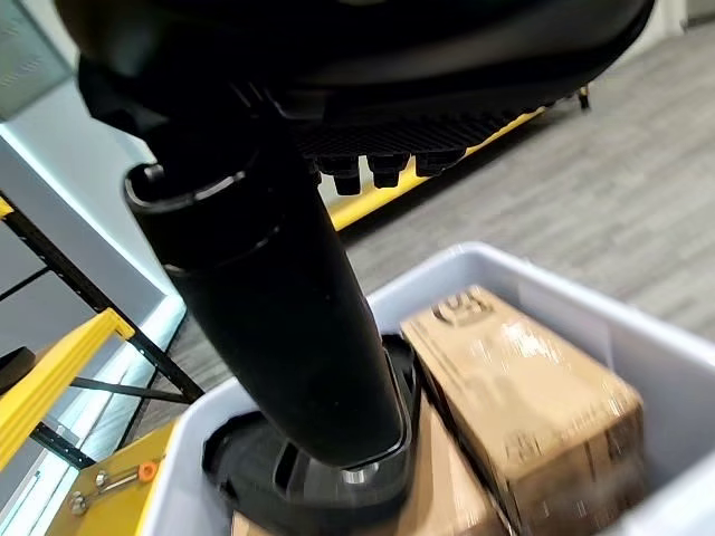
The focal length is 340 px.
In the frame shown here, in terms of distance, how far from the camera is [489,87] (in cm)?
4.4

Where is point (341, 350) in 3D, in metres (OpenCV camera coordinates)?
(-0.002, 0.013, 0.061)

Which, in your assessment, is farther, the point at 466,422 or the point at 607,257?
the point at 607,257

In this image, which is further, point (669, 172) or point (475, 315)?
point (669, 172)

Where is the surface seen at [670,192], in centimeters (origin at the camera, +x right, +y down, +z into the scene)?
(99.1, -26.5, 104.7)

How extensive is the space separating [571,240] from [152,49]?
4.229 ft

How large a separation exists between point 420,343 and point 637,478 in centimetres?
23.8

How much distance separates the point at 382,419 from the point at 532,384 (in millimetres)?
301

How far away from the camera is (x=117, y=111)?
0.147ft

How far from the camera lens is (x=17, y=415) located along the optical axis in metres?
0.567

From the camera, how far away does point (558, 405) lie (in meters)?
0.291

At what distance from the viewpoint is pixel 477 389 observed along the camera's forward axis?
13.54 inches

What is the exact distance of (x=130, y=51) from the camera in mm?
38

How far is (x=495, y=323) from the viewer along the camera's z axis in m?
0.410

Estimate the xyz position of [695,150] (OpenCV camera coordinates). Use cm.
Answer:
(118.8, -44.2, 115.4)

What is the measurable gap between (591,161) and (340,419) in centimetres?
177.3

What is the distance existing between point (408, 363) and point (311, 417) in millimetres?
383

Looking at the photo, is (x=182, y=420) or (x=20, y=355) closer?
(x=182, y=420)

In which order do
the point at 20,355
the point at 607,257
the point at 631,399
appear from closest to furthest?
the point at 631,399 → the point at 20,355 → the point at 607,257

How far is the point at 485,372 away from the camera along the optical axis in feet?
1.170

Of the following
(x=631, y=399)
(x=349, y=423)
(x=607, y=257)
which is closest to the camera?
(x=349, y=423)

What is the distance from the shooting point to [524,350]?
14.03 inches

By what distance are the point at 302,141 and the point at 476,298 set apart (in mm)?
450
